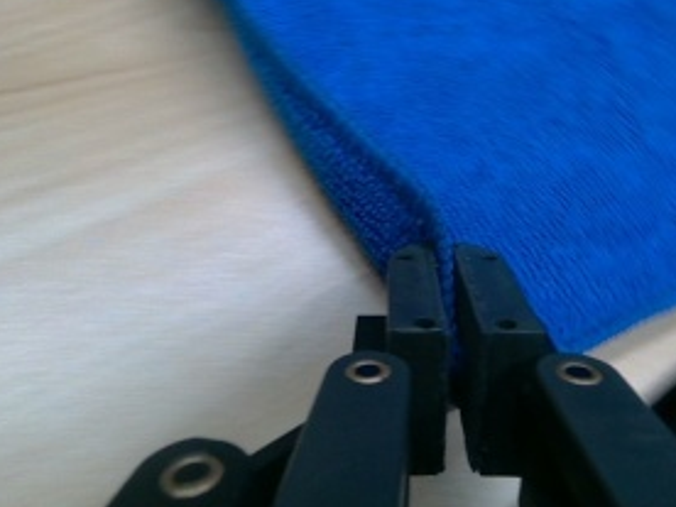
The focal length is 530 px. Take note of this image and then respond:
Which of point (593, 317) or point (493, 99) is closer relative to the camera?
point (593, 317)

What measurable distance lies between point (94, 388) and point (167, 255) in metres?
0.040

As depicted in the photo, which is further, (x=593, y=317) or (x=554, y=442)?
(x=593, y=317)

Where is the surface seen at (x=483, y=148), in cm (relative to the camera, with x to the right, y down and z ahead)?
(4.7, -3.4, 16.9)

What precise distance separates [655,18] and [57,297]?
234 mm

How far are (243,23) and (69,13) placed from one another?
60 mm

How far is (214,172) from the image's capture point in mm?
171

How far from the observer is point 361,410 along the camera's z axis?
0.063 m

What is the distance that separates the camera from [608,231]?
0.160 meters

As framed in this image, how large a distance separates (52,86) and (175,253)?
72mm

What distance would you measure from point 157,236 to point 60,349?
0.039 meters

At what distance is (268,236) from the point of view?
0.537 feet

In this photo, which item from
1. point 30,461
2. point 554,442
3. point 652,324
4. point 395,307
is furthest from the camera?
point 652,324

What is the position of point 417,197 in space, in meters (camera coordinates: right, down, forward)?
(0.023, -0.016, 0.152)

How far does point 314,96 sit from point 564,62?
93 mm

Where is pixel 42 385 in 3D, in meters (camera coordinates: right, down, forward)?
(-0.073, 0.033, 0.139)

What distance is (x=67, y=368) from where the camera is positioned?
0.463 ft

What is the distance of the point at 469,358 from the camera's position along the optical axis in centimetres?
8.3

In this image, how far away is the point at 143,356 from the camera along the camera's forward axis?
0.473 ft

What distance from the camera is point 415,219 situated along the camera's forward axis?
0.508 feet

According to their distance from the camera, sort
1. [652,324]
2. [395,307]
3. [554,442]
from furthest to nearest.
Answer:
[652,324] → [395,307] → [554,442]

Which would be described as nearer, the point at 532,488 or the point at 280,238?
the point at 532,488

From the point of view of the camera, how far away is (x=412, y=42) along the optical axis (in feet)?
0.617
